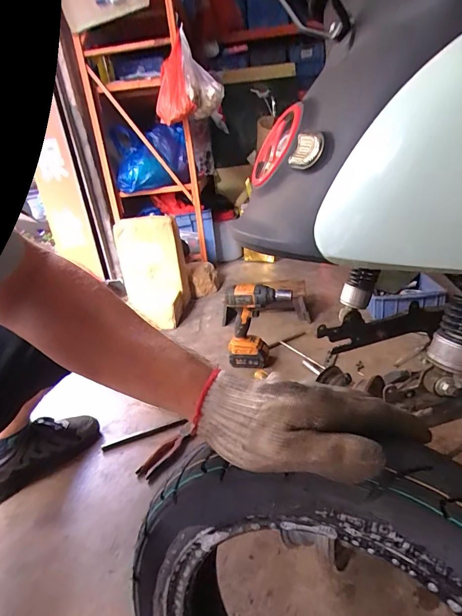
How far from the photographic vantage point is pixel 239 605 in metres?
0.513

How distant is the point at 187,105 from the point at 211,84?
0.118 m

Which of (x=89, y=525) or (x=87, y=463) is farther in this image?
(x=87, y=463)

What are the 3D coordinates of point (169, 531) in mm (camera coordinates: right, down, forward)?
(-51, 188, 304)

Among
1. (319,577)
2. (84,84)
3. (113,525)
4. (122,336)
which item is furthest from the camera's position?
(84,84)

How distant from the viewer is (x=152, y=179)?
1.639 m

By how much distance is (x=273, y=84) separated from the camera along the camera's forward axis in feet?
7.971

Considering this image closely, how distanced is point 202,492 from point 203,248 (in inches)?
65.28

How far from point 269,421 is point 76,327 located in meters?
0.197

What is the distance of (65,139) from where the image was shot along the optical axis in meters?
1.502

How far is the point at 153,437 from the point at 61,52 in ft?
5.058

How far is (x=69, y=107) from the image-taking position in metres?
1.504

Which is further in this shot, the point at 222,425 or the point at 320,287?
the point at 320,287

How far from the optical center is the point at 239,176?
2.418 meters

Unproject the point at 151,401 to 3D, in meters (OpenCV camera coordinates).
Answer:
(-0.068, 0.079, 0.308)

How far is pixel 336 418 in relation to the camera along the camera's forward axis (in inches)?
9.79

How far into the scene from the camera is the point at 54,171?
61.65 inches

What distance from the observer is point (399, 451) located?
0.823 ft

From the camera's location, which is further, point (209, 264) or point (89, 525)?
point (209, 264)

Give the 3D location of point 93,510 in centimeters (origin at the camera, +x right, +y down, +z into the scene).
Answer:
(-26.1, 38.5, 68.7)

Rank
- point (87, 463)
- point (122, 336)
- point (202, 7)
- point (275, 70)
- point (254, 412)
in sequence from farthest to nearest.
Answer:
point (202, 7) → point (275, 70) → point (87, 463) → point (122, 336) → point (254, 412)

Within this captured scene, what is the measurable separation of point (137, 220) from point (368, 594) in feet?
4.187

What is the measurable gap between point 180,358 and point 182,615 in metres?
0.244
